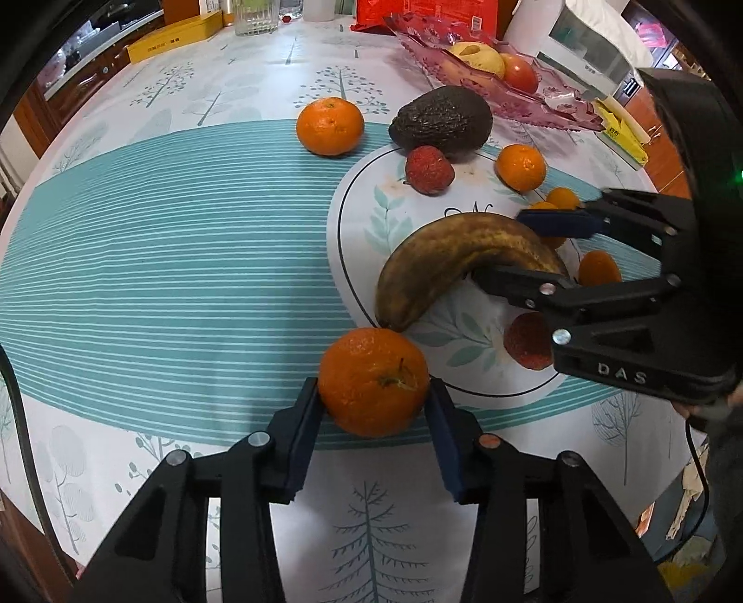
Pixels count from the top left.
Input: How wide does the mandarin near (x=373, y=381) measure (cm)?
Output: 4.1 centimeters.
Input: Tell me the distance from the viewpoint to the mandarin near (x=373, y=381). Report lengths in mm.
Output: 95 millimeters.
